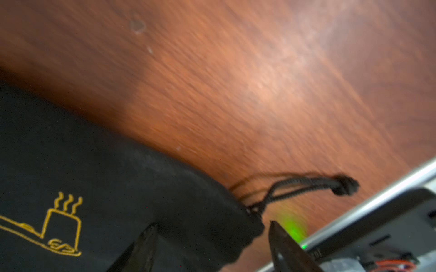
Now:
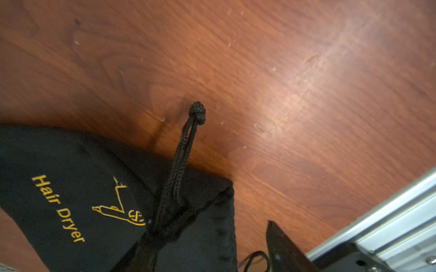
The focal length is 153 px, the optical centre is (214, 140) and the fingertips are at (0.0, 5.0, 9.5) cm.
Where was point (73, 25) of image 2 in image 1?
out of view
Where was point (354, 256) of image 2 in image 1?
[428, 205]
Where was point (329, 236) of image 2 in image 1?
[393, 180]
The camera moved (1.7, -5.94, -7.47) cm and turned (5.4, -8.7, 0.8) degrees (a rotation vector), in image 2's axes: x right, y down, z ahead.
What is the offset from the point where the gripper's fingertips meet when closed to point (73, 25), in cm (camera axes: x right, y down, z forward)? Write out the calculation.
Match in image 1: out of view, so can't triangulate
Estimated depth ≈ 10.0 cm
Right of the camera ≈ -9.2 cm
Down from the camera ≈ -7.0 cm
Offset = (right, down, depth) − fingertips = (-9.2, -7.0, 10.0) − (0.0, 5.0, 9.5) = (-9.2, -12.0, 0.5) cm
Between the fingers? no
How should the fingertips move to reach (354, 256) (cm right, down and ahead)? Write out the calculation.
Match in image 1: (428, 205)
Lens distortion: small
With the camera's turn undone = (428, 205) rotated by (-5.4, 8.7, -0.8) degrees = (535, 241)
Parallax in x = 535 − 354 = 181 px
Pixels from centre = 535 − 214 = 321 px
Depth = (focal length × move right − pixels from centre × move ahead) ÷ parallax = (153 × 1.7 − 321 × (-7.47)) ÷ 181 = (260.1 − (-2397.87)) ÷ 181 = 2657.97 ÷ 181 = 14.7 cm
Right of the camera ≈ 13.5 cm
Down from the camera ≈ 10.5 cm
Offset = (right, down, depth) − fingertips = (13.5, 10.5, 14.7) − (0.0, 5.0, 9.5) = (13.5, 5.5, 5.2) cm
Between the fingers? no
